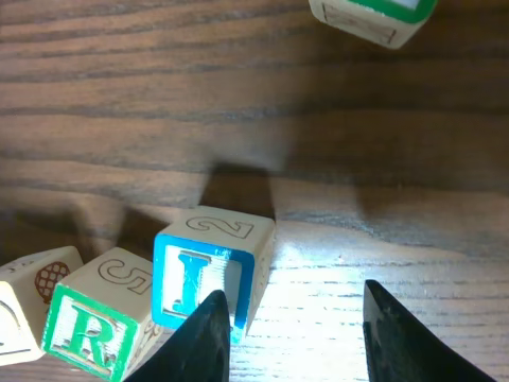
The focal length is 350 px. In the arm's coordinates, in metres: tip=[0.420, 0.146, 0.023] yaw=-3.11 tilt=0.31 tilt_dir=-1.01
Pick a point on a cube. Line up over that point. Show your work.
Cube: at (214, 248)
Spot straight below the gripper: (298, 270)
Offset right in the image ≈ -0.020 m
Offset up in the image ≈ 0.017 m
Image right, in the arm's axes = (cos(yaw), sin(yaw)) = (cos(-3.11), sin(-3.11)) = (-1.000, -0.032)
Image up, in the arm's axes = (-sin(yaw), cos(yaw)) = (0.032, -1.000)
Move = offset right × image right + offset up × image up = -0.020 × (-1.000, -0.032) + 0.017 × (0.032, -1.000) = (0.021, -0.016) m
Target = tip + move = (0.420, 0.146) + (0.021, -0.016) = (0.441, 0.130) m
Length of the move = √(0.021² + (-0.016)²) = 0.026 m
Lined up before moving (within 0.02 m)? 0.026 ≥ 0.02, so no
